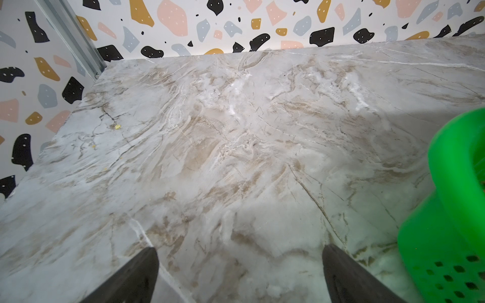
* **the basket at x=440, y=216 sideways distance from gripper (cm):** 11.7 to the right
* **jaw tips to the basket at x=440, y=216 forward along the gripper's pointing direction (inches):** 0.4
